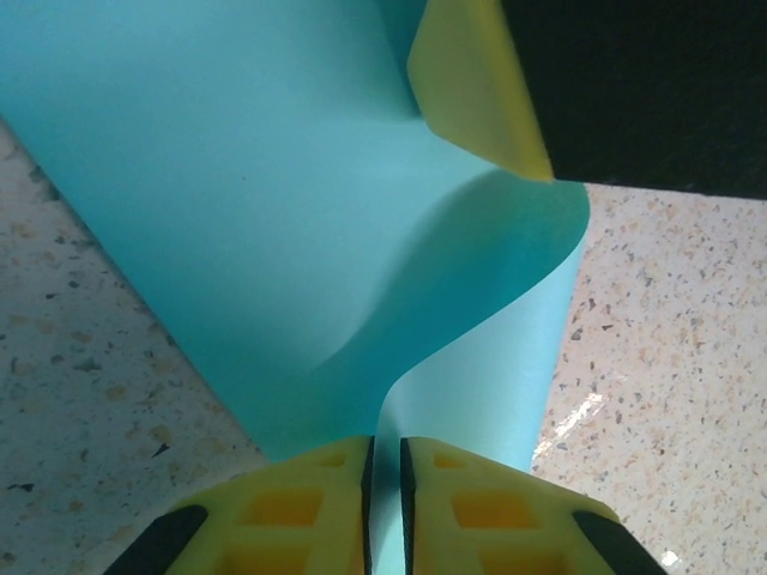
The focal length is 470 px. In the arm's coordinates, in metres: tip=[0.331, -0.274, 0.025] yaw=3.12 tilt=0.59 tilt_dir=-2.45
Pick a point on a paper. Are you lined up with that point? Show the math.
Paper: pixel (326, 254)
Where the gripper would land: (384, 453)
Offset right in the image ≈ -0.008 m
Offset up in the image ≈ 0.040 m
Image right, in the arm's axes = (cos(yaw), sin(yaw)) = (cos(3.12), sin(3.12)) = (-1.000, 0.022)
Image up, in the arm's axes = (-sin(yaw), cos(yaw)) = (-0.022, -1.000)
Move = offset right × image right + offset up × image up = -0.008 × (-1.000, 0.022) + 0.040 × (-0.022, -1.000) = (0.007, -0.040) m
New position = tip + move = (0.331, -0.274) + (0.007, -0.040) = (0.338, -0.314) m
Distance to move = √(0.007² + (-0.040)²) = 0.041 m
Lined up (within 0.02 m)? 0.041 ≥ 0.02, so no
